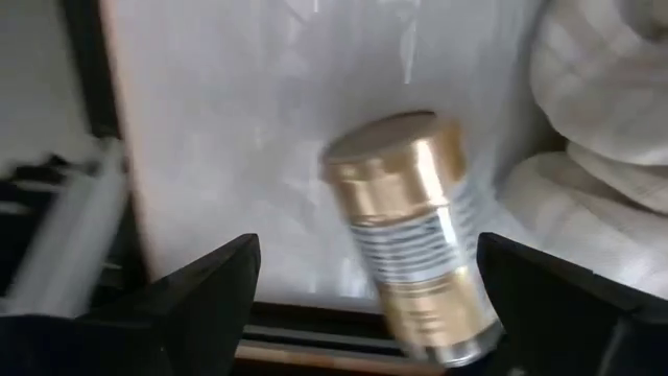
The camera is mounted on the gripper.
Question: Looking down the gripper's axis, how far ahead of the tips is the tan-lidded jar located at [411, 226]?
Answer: approximately 30mm

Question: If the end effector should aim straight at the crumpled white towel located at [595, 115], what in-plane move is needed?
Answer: 80mm right, then 39mm up

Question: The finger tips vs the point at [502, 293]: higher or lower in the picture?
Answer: higher

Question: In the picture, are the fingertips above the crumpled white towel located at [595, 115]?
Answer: no

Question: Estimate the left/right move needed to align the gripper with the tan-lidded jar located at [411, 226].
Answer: 19mm right

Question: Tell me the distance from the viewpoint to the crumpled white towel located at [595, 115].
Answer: approximately 119mm

